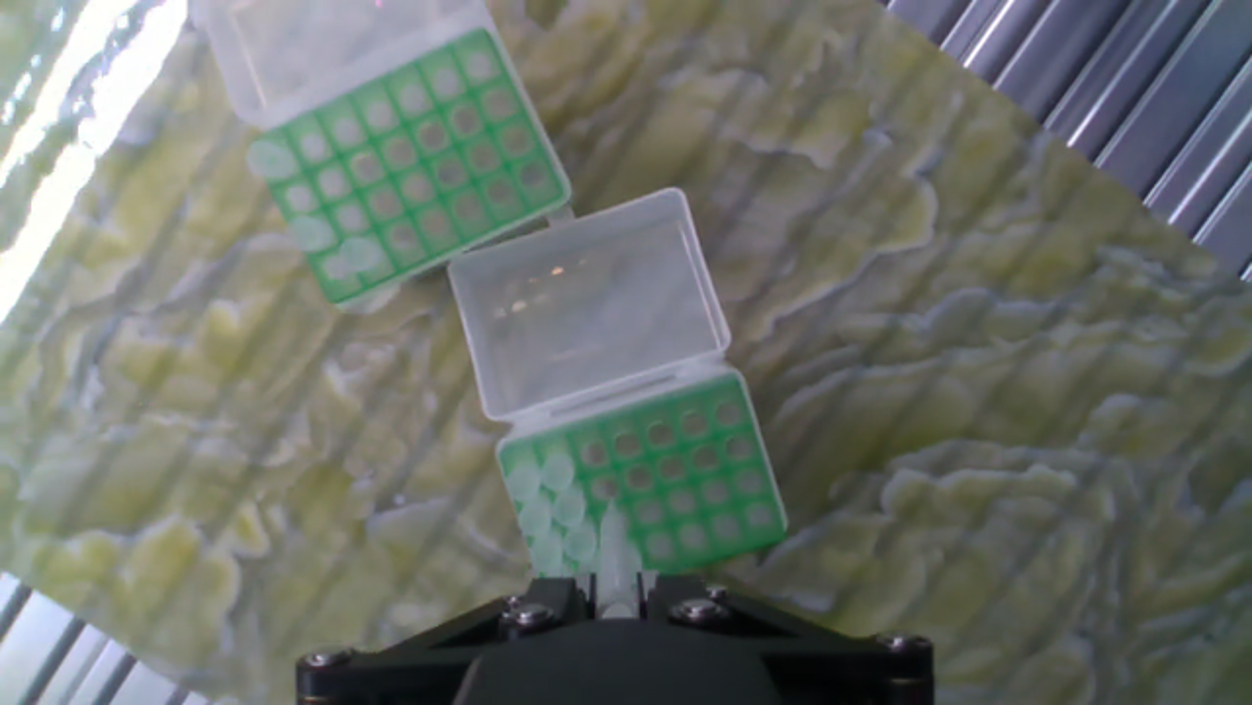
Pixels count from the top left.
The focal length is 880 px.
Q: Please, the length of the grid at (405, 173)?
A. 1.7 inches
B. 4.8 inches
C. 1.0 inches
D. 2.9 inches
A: B.
